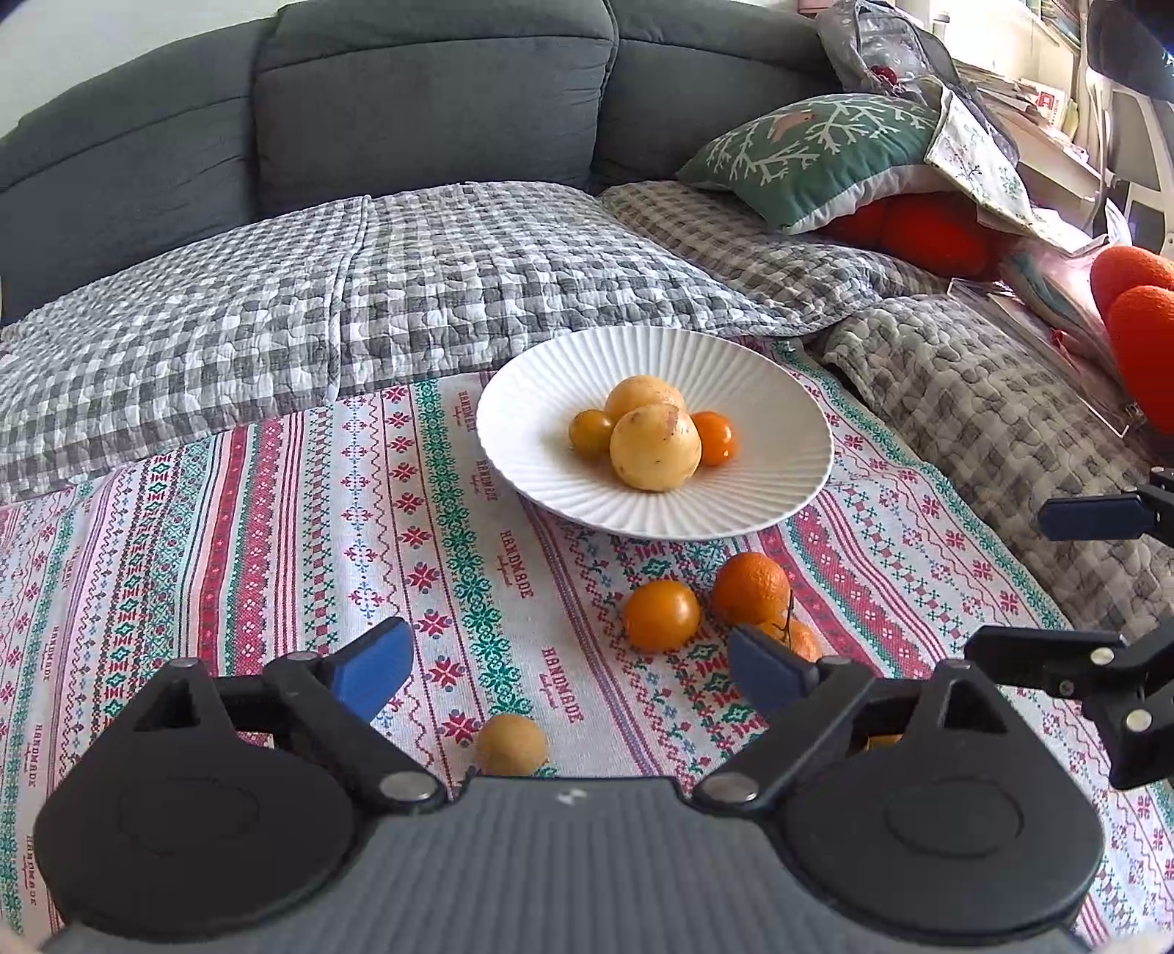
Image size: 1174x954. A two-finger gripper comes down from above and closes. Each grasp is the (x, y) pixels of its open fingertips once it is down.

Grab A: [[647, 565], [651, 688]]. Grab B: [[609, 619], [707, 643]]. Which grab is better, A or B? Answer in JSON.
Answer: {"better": "B", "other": "blocked"}

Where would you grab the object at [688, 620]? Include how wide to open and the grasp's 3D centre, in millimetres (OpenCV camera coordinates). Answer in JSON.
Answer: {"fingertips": [[599, 624], [719, 625]], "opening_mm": 58, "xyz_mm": [42, 58, 250]}

